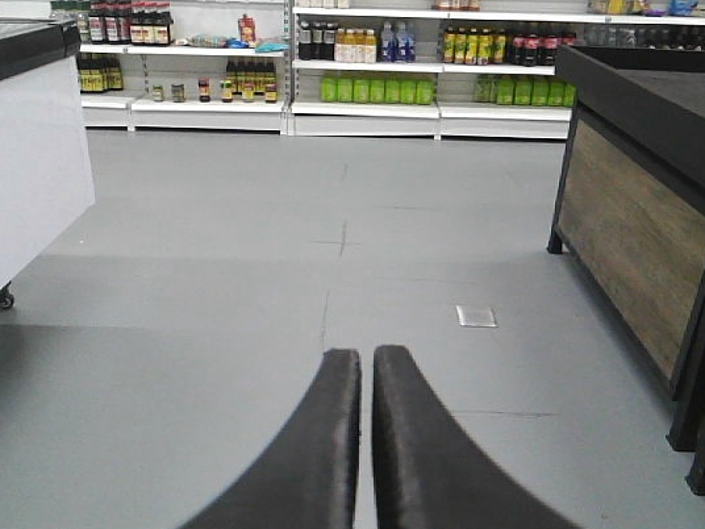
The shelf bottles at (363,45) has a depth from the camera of 381cm.
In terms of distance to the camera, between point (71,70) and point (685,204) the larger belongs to point (71,70).
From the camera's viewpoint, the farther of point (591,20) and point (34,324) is point (591,20).
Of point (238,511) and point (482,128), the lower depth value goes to point (238,511).
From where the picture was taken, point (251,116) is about 392cm away.
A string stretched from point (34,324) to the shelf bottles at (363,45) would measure 256cm.
